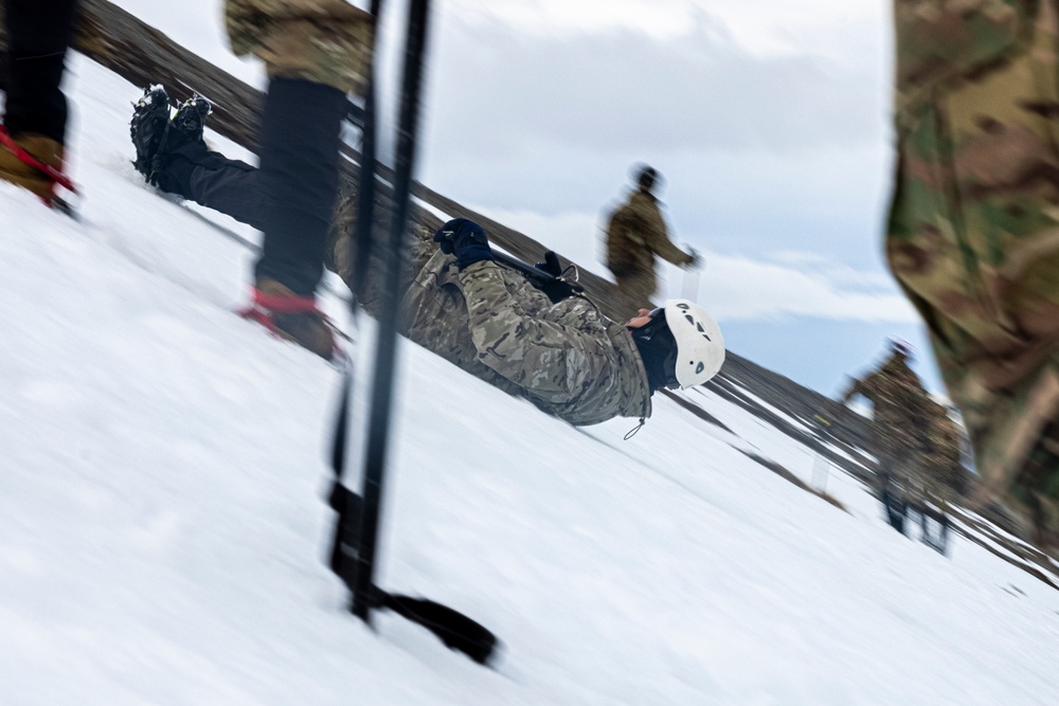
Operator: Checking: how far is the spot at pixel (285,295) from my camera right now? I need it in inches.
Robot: ~120.7 inches
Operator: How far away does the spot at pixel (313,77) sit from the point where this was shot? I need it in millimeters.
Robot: ~2986 millimeters
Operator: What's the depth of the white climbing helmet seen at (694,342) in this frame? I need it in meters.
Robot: ~4.471 meters
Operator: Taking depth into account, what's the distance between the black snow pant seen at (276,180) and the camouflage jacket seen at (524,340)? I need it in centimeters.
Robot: ~118.9 centimeters
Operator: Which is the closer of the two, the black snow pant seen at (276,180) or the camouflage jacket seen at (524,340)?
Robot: the black snow pant
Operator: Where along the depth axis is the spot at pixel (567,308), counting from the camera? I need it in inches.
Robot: ~171.0 inches
